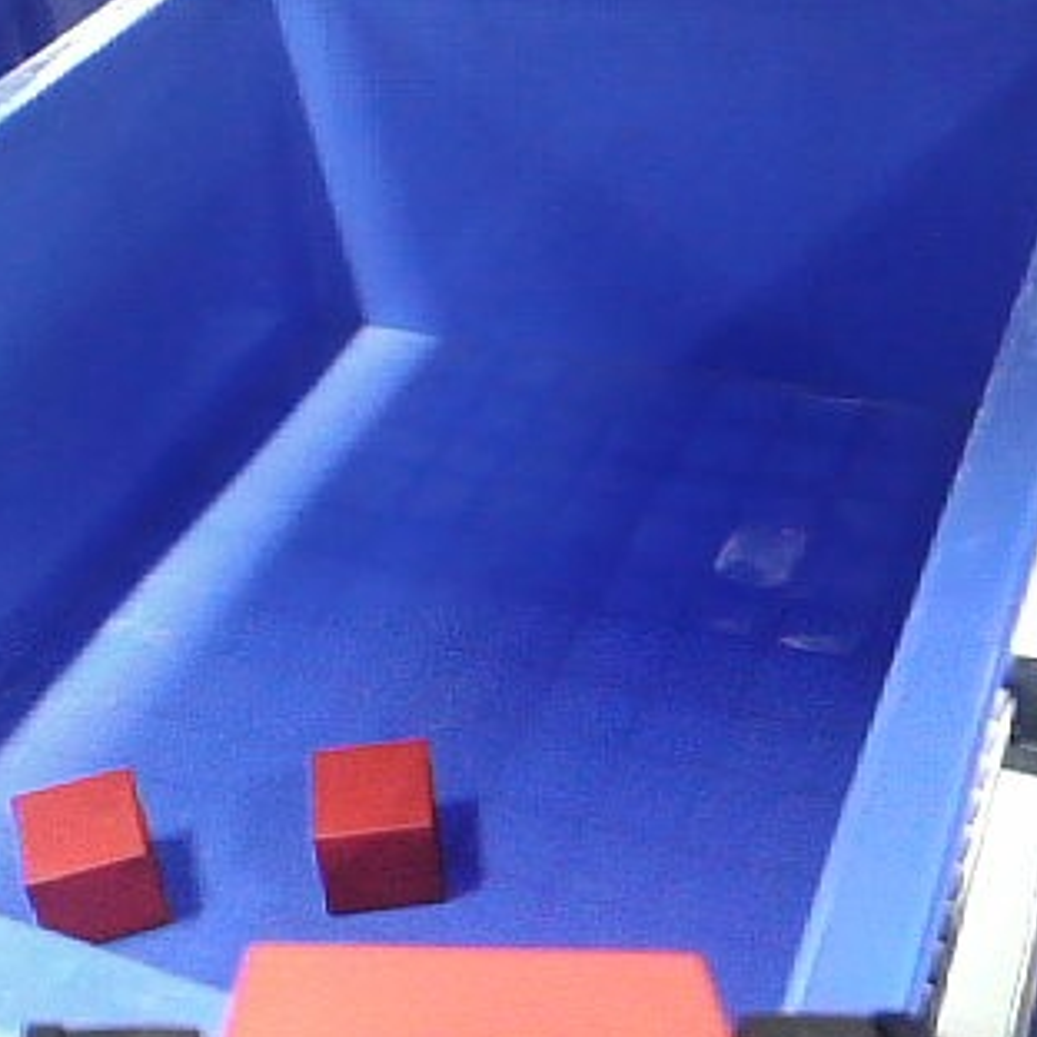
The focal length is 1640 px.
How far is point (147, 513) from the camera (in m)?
0.627
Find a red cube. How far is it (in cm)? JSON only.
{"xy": [88, 855], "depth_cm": 47.1}
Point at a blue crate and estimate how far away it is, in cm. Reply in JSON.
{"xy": [510, 353], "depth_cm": 70.1}
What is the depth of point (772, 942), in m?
0.462
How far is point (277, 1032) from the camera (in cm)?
10.4
